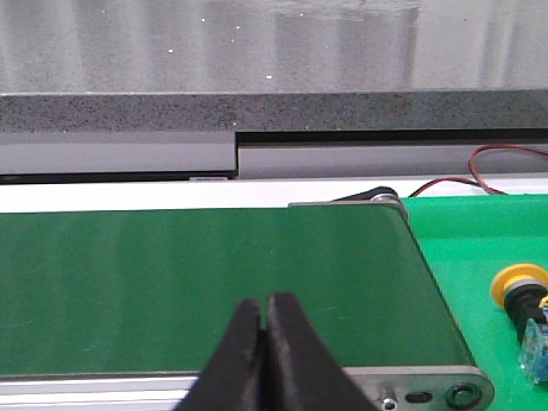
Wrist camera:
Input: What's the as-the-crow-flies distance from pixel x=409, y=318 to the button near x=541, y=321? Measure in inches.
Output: 4.1 inches
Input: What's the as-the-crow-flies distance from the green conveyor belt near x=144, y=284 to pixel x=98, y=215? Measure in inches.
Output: 3.4 inches
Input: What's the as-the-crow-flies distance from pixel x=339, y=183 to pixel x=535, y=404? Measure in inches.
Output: 11.7 inches
